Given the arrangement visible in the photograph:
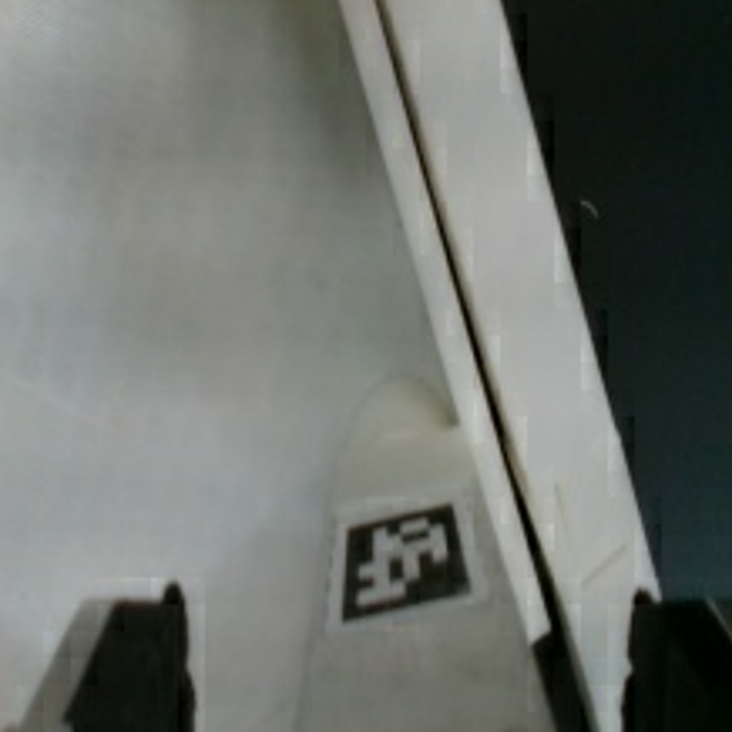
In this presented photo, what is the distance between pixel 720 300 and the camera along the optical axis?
0.461 feet

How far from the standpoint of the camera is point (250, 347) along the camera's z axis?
5.75 inches

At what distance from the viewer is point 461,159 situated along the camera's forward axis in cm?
11.3

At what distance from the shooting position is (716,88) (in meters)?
0.133

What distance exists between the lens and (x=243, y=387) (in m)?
0.147

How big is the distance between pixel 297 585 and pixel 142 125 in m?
0.082

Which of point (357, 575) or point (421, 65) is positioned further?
point (421, 65)

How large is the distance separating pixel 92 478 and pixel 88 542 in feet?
0.037

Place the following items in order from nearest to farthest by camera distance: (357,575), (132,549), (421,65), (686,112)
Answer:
(357,575), (421,65), (686,112), (132,549)

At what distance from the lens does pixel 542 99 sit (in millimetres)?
135

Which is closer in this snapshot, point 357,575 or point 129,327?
point 357,575

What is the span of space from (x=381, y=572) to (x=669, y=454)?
10.0 cm

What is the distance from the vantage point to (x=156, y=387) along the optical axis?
0.148 meters

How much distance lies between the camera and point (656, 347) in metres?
0.143

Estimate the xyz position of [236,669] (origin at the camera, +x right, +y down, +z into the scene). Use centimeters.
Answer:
(-3.8, 5.1, 15.9)

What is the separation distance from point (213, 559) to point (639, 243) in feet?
0.417

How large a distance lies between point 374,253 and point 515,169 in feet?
0.137

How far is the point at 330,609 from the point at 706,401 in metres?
0.116

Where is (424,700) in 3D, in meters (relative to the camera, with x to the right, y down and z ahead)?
(0.007, 0.024, 0.067)

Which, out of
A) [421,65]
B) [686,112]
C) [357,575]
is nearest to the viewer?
[357,575]

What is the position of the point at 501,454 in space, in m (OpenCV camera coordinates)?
(0.032, 0.012, 0.123)

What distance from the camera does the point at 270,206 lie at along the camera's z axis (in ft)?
0.461
